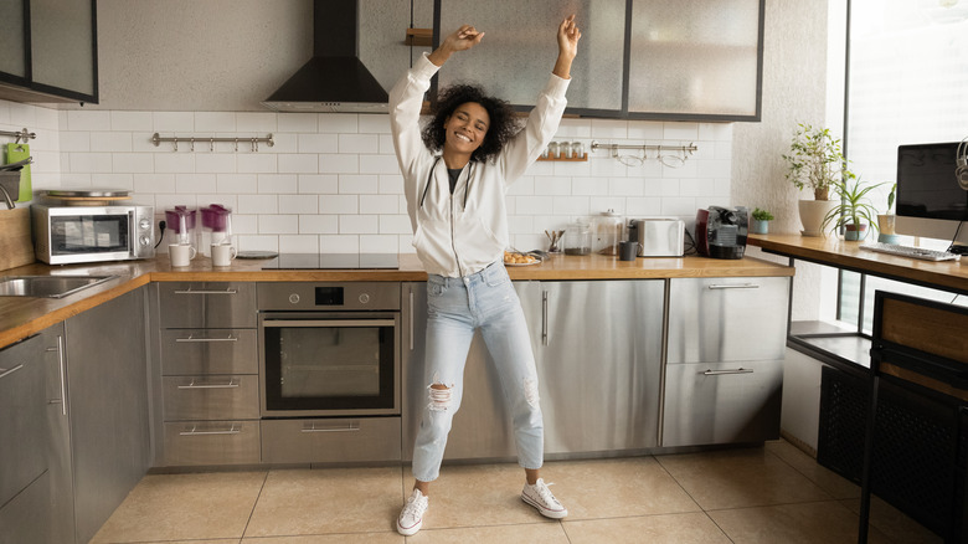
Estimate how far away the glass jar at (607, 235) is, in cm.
370.3
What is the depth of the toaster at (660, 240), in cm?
352.7
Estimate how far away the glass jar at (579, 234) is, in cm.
366.2
